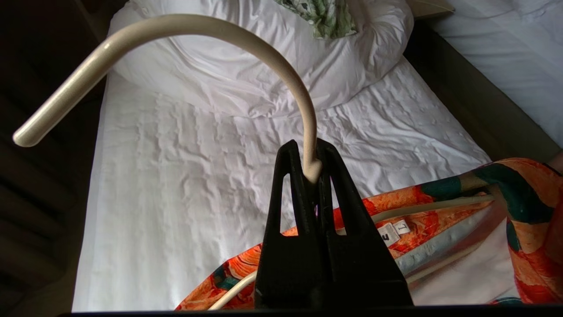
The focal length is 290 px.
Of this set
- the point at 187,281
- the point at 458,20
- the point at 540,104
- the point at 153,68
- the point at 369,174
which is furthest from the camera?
the point at 458,20

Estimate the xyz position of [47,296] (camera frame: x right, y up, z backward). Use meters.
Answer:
(-1.030, -0.606, -1.270)

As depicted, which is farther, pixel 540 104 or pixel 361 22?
pixel 540 104

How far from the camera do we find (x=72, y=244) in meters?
1.415

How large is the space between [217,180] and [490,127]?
5.007 feet

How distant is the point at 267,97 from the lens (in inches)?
37.28

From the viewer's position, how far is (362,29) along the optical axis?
0.951m

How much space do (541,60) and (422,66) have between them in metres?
0.822

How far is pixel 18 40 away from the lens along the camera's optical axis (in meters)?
1.440

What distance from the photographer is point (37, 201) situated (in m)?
1.366

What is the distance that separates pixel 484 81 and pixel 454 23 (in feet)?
1.233

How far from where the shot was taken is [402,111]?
966mm

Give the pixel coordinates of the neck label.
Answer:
(393, 231)

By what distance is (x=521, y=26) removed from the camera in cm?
123.6

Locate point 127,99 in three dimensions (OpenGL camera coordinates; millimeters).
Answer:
(-570, 234, -1078)

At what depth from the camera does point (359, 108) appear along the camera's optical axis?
992 mm

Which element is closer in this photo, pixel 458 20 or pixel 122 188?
pixel 122 188

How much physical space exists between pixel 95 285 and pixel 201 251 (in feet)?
0.848
